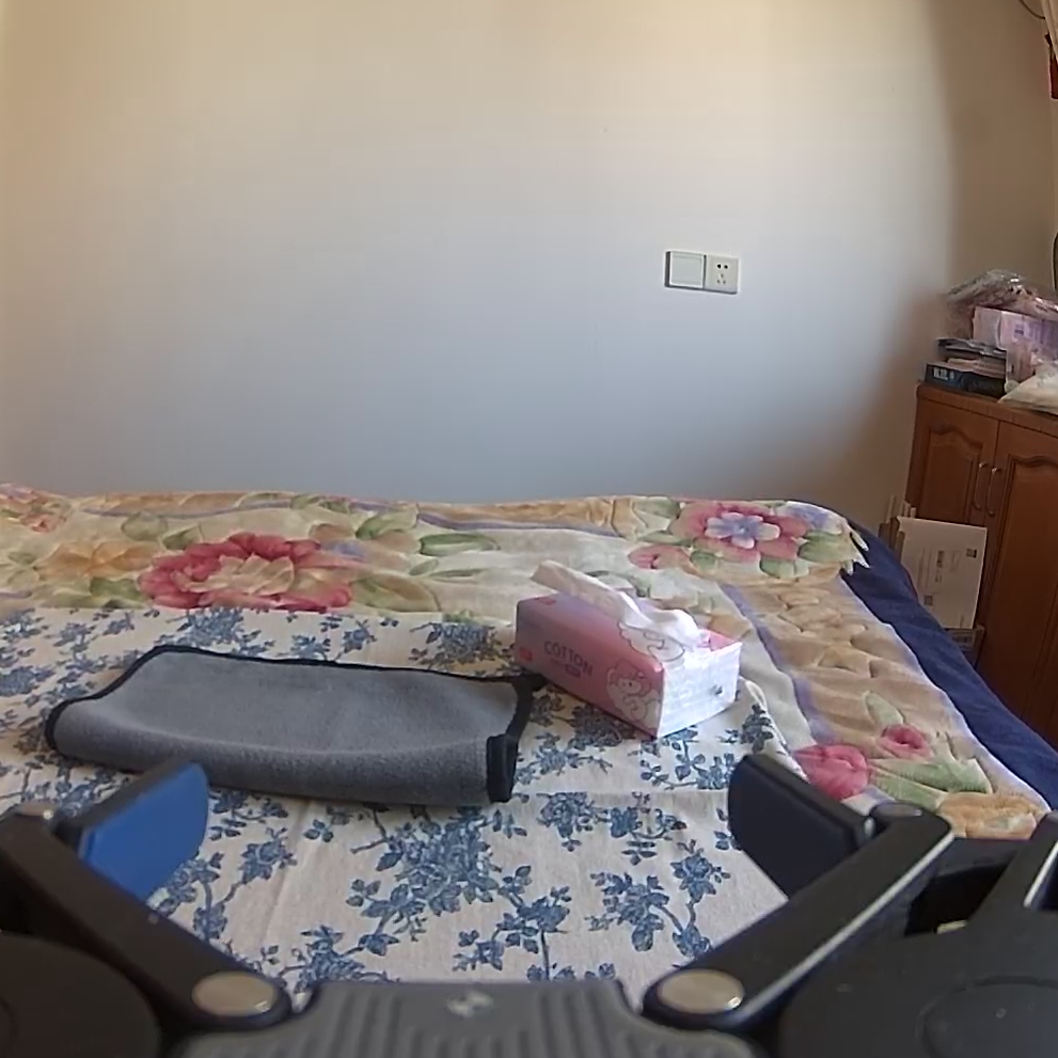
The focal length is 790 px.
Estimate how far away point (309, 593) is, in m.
0.863
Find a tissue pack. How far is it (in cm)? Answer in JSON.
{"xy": [660, 683], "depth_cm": 52.4}
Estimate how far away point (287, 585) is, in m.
0.882
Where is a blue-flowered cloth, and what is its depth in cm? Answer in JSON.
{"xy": [613, 871], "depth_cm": 39.7}
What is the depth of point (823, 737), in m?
0.580
